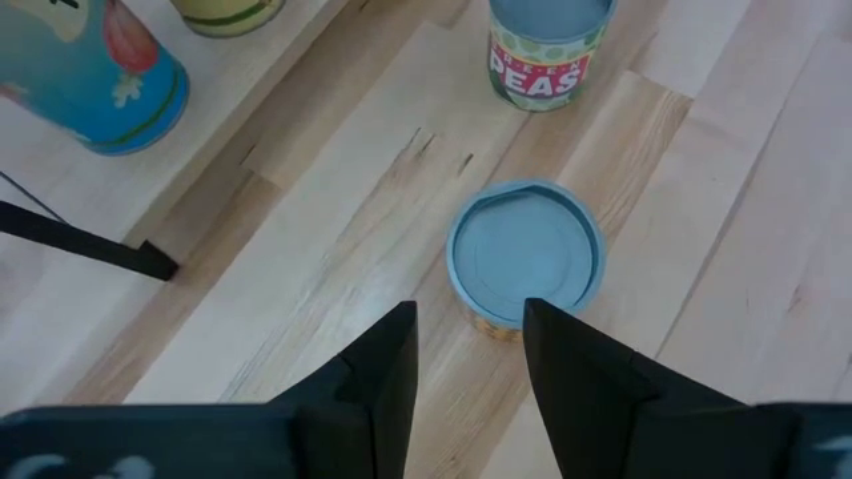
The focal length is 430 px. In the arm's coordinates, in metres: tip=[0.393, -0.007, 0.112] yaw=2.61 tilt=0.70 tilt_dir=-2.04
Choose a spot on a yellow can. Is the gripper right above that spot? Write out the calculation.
Yellow can: pixel (205, 20)
Spot straight below the gripper: (463, 361)
Gap right in the picture ≈ -0.136 m
Gap up in the picture ≈ 0.176 m
Picture right, in the arm's axes = (cos(yaw), sin(yaw)) = (cos(2.61), sin(2.61)) = (-0.862, 0.507)
Picture up, in the arm's axes = (-sin(yaw), cos(yaw)) = (-0.507, -0.862)
Move = gap right × picture right + gap up × picture up = -0.136 × (-0.862, 0.507) + 0.176 × (-0.507, -0.862) = (0.028, -0.221) m
New position = tip + move = (0.393, -0.007) + (0.028, -0.221) = (0.421, -0.228) m
Length of the move = √(0.028² + (-0.221)²) = 0.223 m
Lined up (within 0.02 m)? 0.223 ≥ 0.02, so no
